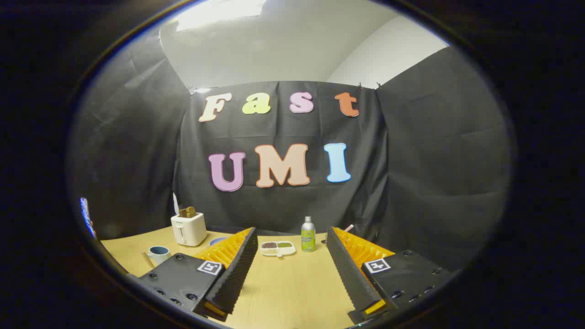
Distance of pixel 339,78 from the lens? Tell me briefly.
About 142.8 centimeters.
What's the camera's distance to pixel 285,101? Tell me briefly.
111.7 centimeters from the camera.
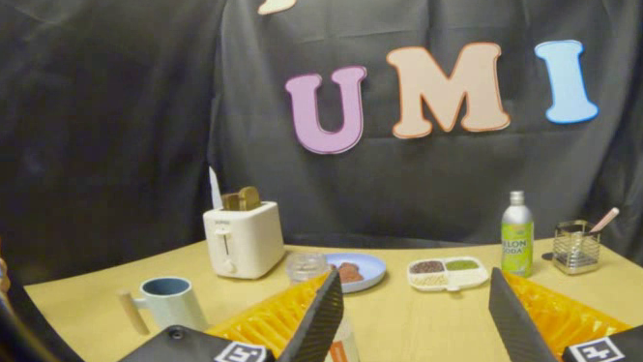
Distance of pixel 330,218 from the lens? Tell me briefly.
About 106.3 centimeters.
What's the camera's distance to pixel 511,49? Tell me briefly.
75.2 centimeters from the camera.
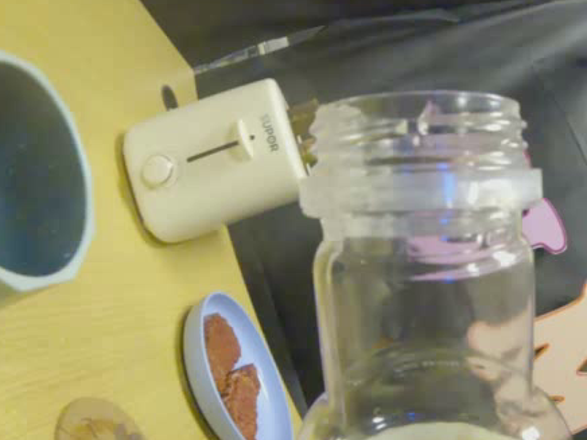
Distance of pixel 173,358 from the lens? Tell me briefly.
About 34.1 centimeters.
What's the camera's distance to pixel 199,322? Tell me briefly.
36.3 centimeters from the camera.
